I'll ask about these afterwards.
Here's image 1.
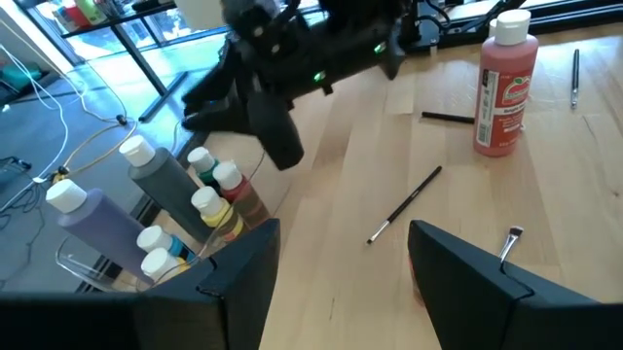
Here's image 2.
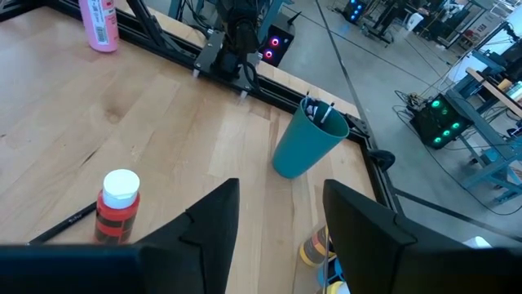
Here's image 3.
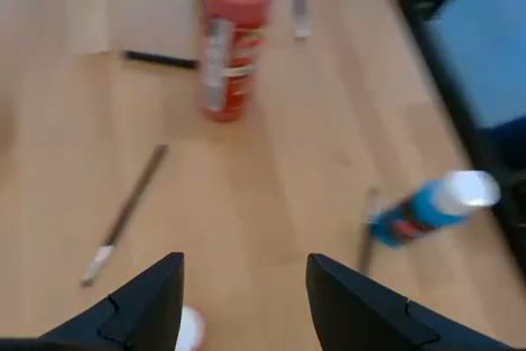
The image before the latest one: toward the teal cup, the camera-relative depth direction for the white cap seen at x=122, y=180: farther
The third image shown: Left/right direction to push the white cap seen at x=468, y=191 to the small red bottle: left.
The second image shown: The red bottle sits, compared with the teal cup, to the left in the photo.
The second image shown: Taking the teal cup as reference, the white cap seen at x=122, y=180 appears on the left side in the photo.
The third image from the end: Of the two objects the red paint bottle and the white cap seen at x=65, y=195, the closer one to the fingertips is the red paint bottle.
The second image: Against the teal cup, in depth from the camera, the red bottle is closer.
